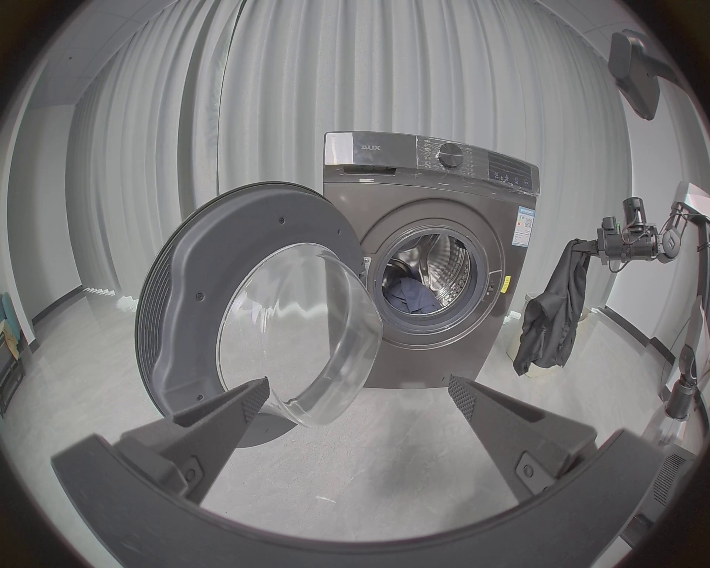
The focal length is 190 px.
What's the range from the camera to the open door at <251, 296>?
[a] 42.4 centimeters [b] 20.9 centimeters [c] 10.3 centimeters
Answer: [b]
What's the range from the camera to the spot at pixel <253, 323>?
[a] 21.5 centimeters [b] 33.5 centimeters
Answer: [a]
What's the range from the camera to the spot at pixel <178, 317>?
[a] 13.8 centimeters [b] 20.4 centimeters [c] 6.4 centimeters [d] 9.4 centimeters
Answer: [a]
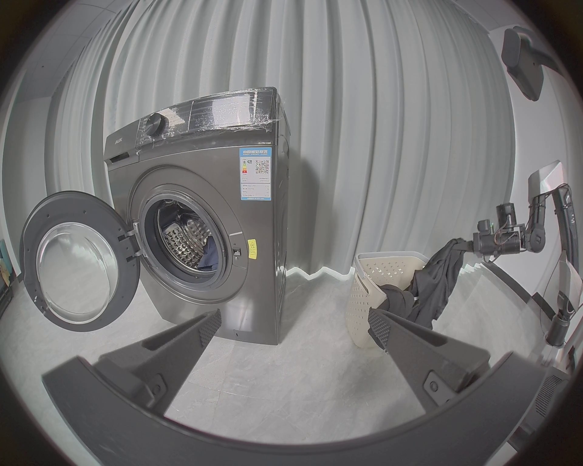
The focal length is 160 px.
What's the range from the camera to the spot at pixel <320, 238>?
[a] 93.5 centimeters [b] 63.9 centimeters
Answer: [a]
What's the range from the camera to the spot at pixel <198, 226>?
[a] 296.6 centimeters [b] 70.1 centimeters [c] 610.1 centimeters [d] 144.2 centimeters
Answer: [b]
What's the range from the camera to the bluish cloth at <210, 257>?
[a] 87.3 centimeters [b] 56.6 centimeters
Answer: [b]
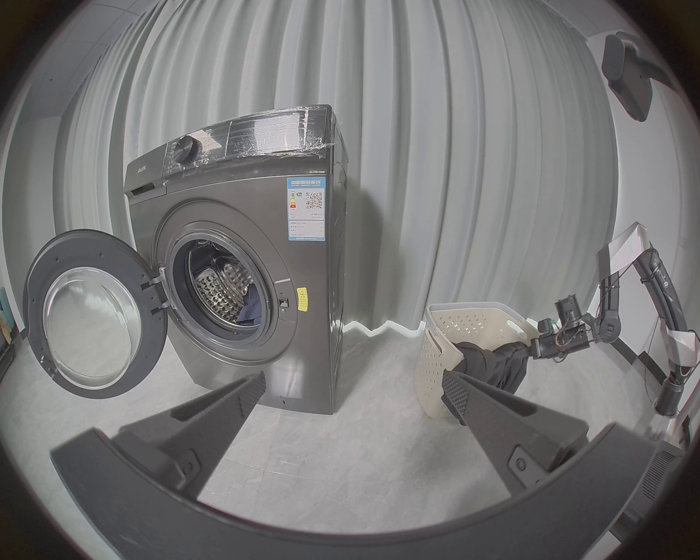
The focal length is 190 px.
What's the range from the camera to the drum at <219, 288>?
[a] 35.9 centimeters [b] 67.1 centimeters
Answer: [b]
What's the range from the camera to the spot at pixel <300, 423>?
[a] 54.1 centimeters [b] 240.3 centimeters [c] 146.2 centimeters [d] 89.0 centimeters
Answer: [a]
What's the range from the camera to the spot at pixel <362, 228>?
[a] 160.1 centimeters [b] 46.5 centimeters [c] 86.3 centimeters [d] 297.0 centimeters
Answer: [c]
